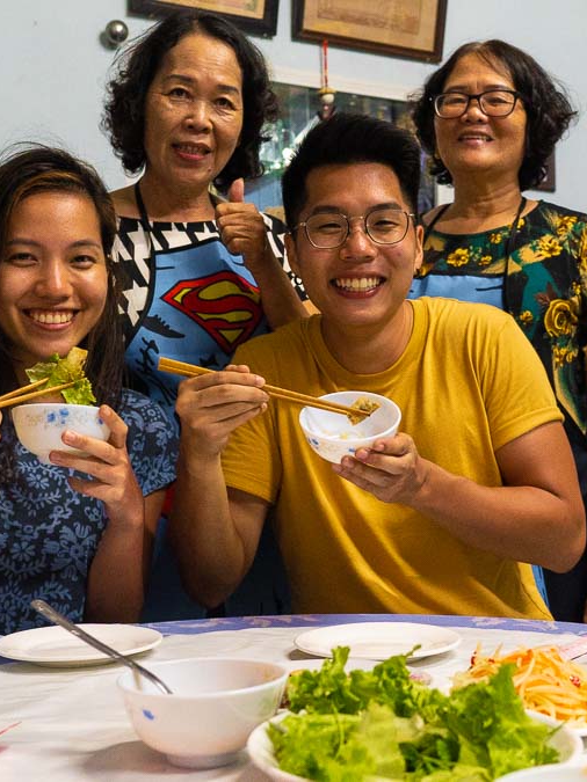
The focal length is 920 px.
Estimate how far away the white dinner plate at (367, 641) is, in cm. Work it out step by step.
Edge pixels: (294, 640), (461, 640)
True span ~ 22.4 cm
Span in pixels = 461 - 294 = 167 px
Distance from the camera = focal length * true span / span in pixels = 920 * 22.4 / 167 = 123.4 cm
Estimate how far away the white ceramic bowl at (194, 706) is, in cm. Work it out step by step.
Edge pixels: (117, 684), (286, 684)
True span ~ 14.4 cm
Span in pixels = 286 - 117 = 169 px
Distance from the camera = focal length * true span / span in pixels = 920 * 14.4 / 169 = 78.4 cm
